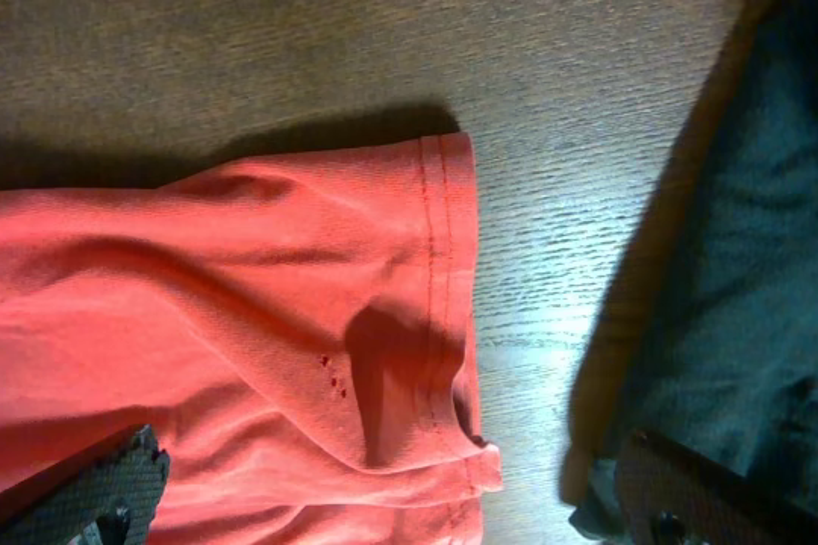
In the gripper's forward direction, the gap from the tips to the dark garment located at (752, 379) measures 6.5 centimetres.
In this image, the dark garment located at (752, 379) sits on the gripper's right.
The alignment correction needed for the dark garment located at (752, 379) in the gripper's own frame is 12.3 centimetres to the right and 3.1 centimetres down.
